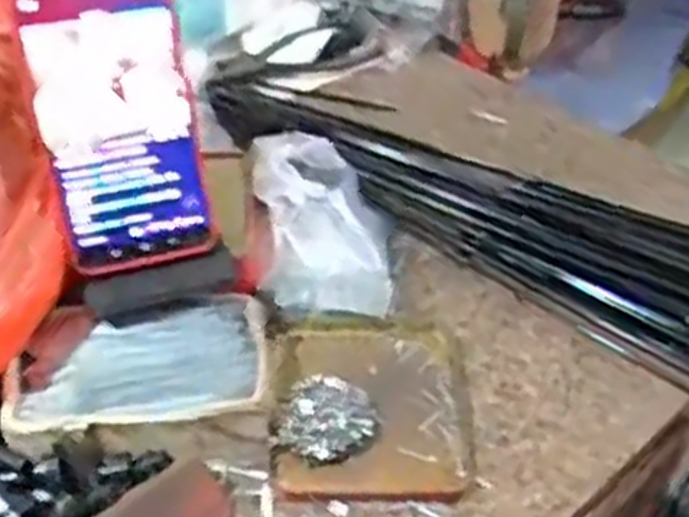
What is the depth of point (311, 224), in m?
0.58
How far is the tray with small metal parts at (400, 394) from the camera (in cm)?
54.9
